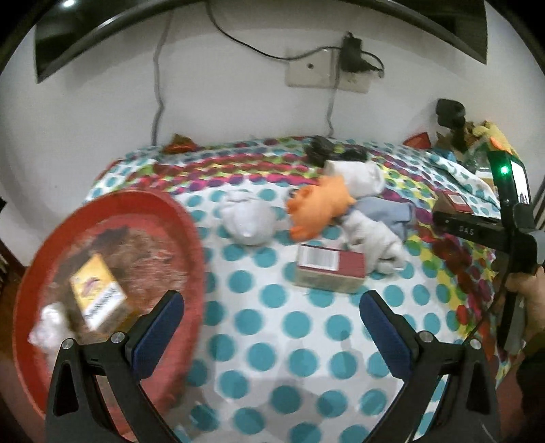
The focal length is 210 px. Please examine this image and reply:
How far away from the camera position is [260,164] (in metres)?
0.33

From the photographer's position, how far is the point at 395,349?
0.06 metres

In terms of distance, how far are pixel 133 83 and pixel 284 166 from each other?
0.35 metres

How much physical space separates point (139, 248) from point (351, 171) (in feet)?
0.89

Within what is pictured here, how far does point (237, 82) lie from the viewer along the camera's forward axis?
311 mm

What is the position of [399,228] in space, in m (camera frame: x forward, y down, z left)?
(0.177, -0.003, -0.124)

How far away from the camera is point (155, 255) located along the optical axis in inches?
8.24

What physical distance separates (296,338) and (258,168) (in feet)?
0.84

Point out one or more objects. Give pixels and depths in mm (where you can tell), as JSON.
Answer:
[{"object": "spotted desk cover", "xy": [273, 357], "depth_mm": 142}, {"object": "white wad", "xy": [48, 327]}, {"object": "yellow box", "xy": [97, 299]}, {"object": "red tray", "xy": [190, 239], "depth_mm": 177}]

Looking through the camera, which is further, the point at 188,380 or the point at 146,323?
the point at 188,380

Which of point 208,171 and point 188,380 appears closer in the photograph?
point 188,380

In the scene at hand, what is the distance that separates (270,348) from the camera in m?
0.15

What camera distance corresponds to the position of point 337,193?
20.9cm

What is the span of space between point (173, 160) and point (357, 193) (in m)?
0.33

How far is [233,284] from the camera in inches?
7.40

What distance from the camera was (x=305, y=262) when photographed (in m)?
0.17

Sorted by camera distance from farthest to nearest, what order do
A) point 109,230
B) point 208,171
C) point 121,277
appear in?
point 208,171 → point 109,230 → point 121,277

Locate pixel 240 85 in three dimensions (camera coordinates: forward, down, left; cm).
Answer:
(31.5, -27.0, 5.8)
